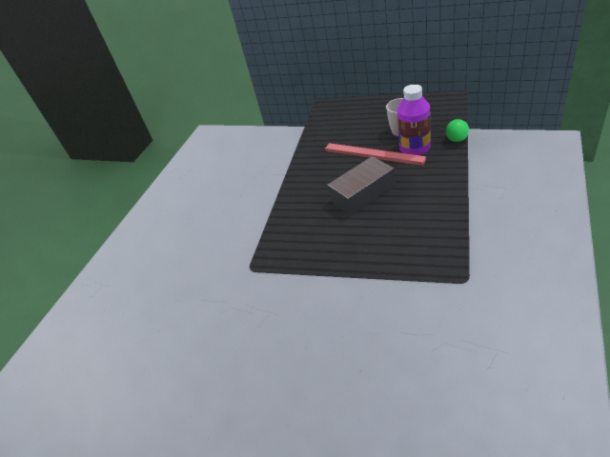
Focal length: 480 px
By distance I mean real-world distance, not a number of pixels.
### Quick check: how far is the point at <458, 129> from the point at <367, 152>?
165 millimetres

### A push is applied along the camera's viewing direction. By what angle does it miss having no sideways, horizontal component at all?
47°

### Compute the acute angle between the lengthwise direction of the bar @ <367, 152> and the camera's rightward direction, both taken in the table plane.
28°

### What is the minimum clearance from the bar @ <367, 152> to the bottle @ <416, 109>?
6 millimetres

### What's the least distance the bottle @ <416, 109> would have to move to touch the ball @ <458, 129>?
28 millimetres

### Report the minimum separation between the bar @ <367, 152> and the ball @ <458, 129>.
59 millimetres

